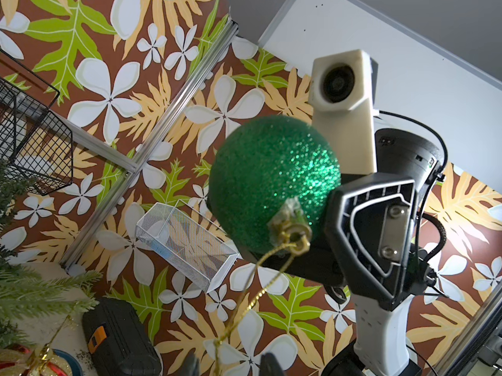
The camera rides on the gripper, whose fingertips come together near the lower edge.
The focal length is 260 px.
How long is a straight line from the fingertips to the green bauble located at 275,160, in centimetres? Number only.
7.3

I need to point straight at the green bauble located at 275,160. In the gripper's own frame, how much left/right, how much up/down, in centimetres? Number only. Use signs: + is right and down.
1.7, -6.4

